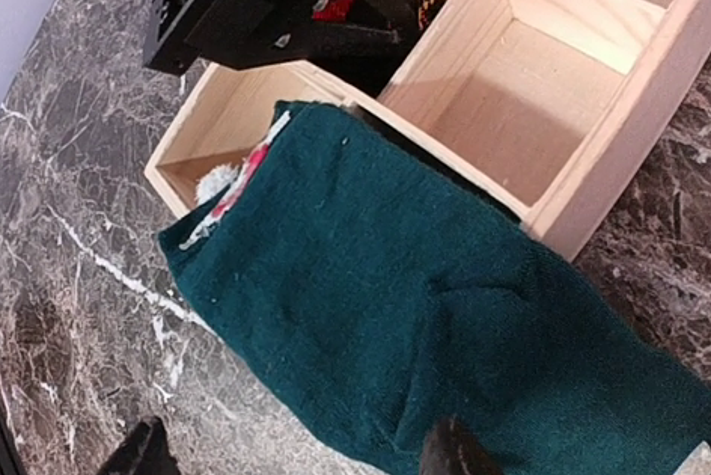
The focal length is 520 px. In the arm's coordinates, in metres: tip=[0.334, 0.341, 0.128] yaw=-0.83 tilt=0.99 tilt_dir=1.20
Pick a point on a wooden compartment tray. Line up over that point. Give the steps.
Wooden compartment tray: pixel (570, 45)
Spot straight below the gripper: (423, 428)
Offset right in the picture: about 0.053 m
Offset up in the picture: about 0.135 m
Picture right, in the arm's axes = (cos(yaw), sin(yaw)) = (cos(-0.83), sin(-0.83)) = (0.675, -0.738)
Picture up, in the arm's axes = (-sin(yaw), cos(yaw)) = (0.738, 0.675)
Move = offset right * picture right + offset up * picture up = 0.053 * (0.675, -0.738) + 0.135 * (0.738, 0.675) = (0.135, 0.052) m
New position = tip + move = (0.334, 0.341) + (0.135, 0.052) = (0.469, 0.393) m
Length of the move = sqrt(0.135^2 + 0.052^2) = 0.145 m
Lined up already (within 0.02 m)? 0.145 >= 0.02, so no
